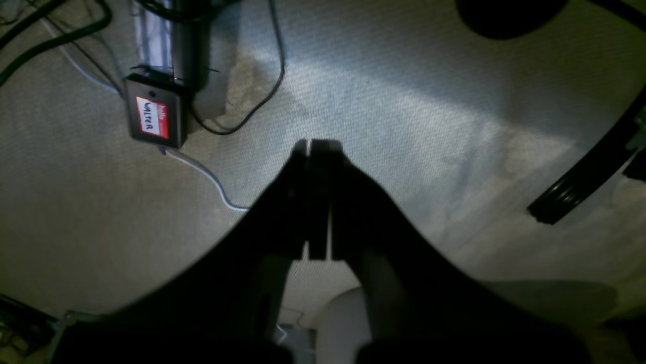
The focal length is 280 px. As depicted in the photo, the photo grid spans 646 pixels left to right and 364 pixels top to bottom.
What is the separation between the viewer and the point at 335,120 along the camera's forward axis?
0.228 metres

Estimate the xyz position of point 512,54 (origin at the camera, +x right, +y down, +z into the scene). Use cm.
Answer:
(13.6, -9.2, 19.8)

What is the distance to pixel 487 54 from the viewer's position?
0.197 metres

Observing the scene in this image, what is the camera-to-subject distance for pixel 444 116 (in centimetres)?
22.6

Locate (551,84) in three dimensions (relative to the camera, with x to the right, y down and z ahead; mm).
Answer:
(176, -75, 210)

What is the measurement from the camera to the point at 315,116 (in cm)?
22.7

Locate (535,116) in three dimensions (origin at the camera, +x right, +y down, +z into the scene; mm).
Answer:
(175, -54, 225)

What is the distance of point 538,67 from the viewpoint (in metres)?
0.202

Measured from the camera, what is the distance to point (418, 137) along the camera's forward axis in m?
0.238

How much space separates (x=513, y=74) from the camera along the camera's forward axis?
20.6 centimetres

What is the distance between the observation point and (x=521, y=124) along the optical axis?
0.230 meters

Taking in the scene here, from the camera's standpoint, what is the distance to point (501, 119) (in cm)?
22.7
